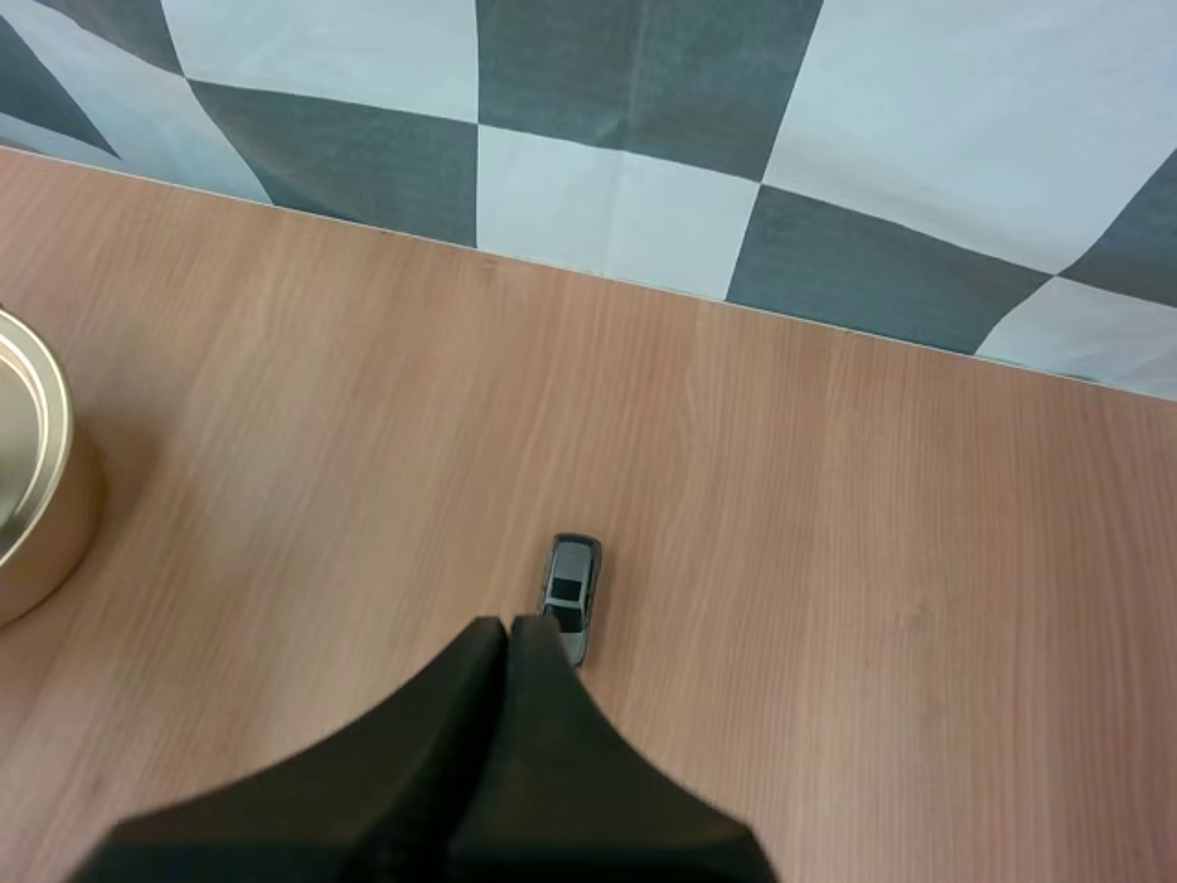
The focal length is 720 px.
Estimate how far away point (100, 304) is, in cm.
41.1
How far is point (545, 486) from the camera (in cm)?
38.5
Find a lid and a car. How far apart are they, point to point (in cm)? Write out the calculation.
Lid: at (34, 396), depth ~ 31.8 cm
Car: at (574, 561), depth ~ 35.0 cm
Difference across the image ~ 25.6 cm
Depth difference = 35.0 - 31.8 = 3.2 cm
Straight-line distance = sqrt(difference across the image**2 + depth difference**2) = sqrt(25.6**2 + 3.2**2) = 25.8 cm
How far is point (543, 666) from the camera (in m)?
0.097
